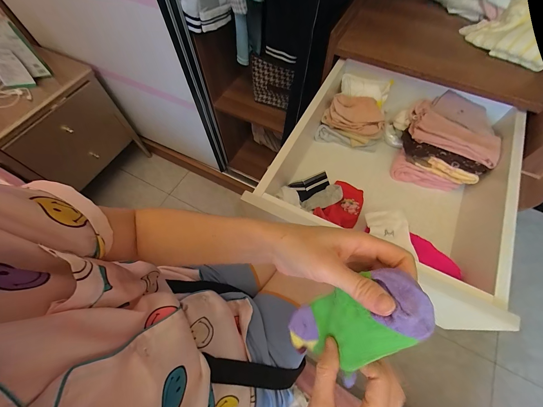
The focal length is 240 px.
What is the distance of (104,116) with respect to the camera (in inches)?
45.38

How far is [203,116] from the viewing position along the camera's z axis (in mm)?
1005

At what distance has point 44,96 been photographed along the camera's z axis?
3.127 feet

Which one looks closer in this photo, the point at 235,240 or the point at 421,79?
the point at 235,240

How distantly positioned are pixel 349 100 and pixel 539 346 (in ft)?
4.372

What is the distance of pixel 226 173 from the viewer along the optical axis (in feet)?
4.205

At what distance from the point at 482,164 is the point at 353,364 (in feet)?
1.634

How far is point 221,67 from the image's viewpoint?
943 millimetres

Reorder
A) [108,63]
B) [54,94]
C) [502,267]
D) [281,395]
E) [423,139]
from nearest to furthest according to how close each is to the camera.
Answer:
[502,267] → [281,395] → [423,139] → [54,94] → [108,63]

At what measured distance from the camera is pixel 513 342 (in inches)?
37.99

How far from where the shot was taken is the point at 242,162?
4.690 feet

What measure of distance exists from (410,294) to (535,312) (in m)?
1.474

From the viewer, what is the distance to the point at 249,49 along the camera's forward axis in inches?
34.14

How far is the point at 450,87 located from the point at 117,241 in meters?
0.720

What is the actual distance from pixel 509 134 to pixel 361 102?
30.5cm

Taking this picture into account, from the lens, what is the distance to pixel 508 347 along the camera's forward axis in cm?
96.7

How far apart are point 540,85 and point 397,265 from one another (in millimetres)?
671

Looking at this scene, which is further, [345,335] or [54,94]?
[54,94]

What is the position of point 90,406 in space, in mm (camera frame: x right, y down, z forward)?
(-154, 172, 205)

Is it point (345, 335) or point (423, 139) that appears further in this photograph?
point (423, 139)

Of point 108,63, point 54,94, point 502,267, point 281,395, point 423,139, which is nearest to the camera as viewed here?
point 502,267

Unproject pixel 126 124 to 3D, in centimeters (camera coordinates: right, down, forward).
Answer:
(-73.5, -40.3, 122.4)

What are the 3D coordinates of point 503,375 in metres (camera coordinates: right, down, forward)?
(0.895, 0.664, 0.929)
